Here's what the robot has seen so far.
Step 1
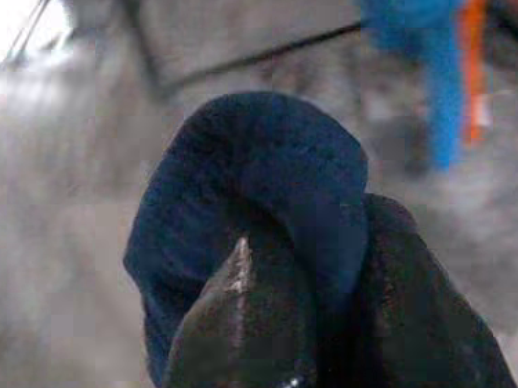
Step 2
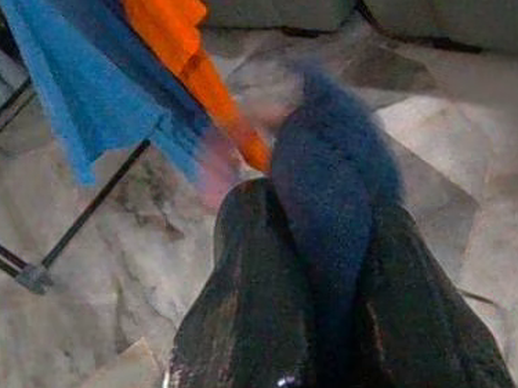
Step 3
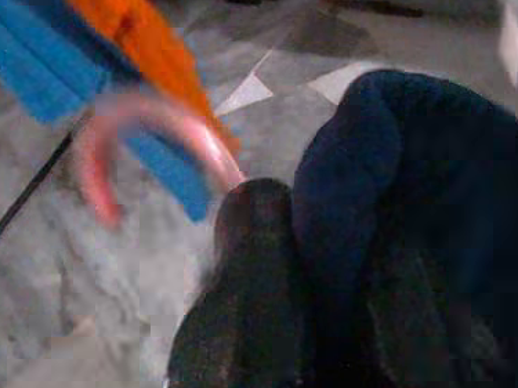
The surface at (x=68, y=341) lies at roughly 0.999 metres from the camera.
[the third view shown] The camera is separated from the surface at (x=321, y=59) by 1.131 metres.
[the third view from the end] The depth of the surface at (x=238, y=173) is 0.079 metres.
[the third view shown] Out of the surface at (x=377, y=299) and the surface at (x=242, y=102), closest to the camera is the surface at (x=377, y=299).
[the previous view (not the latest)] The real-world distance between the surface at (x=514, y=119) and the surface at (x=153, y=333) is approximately 0.750 metres.
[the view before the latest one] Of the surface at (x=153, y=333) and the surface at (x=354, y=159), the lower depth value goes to the surface at (x=354, y=159).
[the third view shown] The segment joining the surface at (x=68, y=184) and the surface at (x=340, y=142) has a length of 1.245 metres.
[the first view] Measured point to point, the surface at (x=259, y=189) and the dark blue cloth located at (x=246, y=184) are 0.003 metres apart.
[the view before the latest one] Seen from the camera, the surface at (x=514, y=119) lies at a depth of 0.962 metres.
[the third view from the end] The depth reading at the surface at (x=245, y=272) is 0.065 metres.
